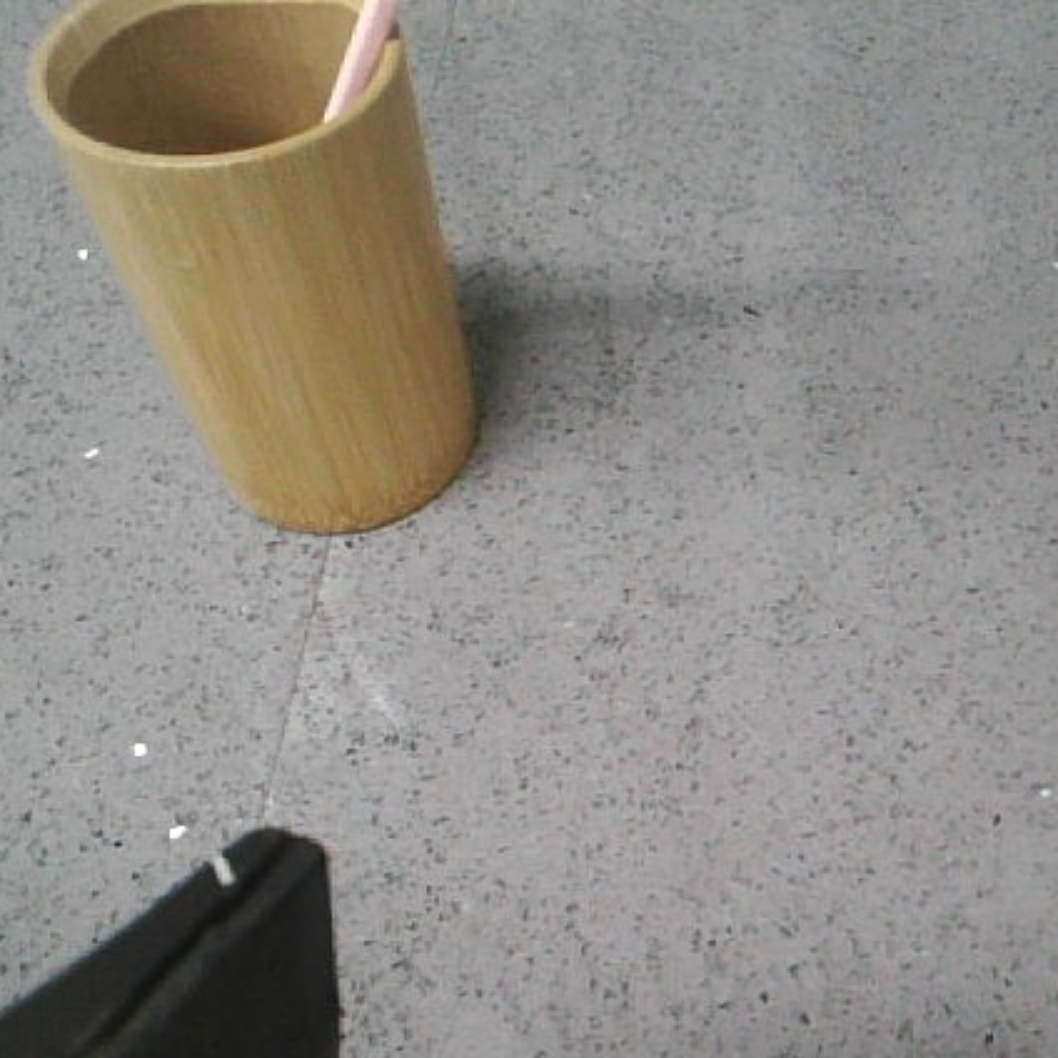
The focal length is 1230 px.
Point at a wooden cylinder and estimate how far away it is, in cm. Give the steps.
Position in the image: (263, 260)
Edge pixels: (126, 285), (439, 222)
Apparent size = sqrt((439 - 126)^2 + (285 - 222)^2) = 319 px
Real size: about 7.6 cm
Distance from the camera = focal length * real size / apparent size = 1230 * 7.6 / 319 = 29.3 cm
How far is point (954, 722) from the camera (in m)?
0.328
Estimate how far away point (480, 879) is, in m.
0.306
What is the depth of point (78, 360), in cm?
40.4
